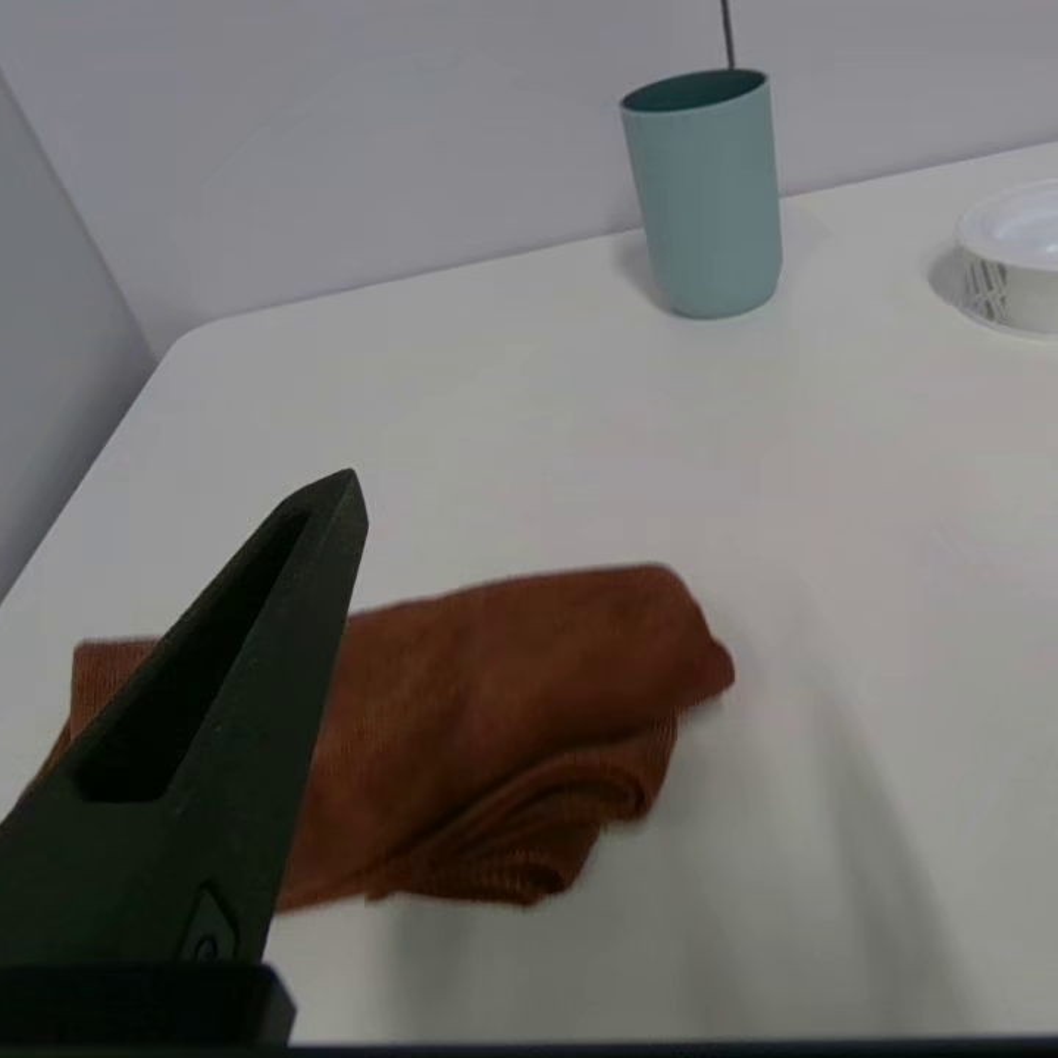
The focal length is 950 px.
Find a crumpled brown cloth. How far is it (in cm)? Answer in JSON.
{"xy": [500, 720], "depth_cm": 24.4}
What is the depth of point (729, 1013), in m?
0.210
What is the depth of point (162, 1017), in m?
0.060
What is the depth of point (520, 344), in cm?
50.1
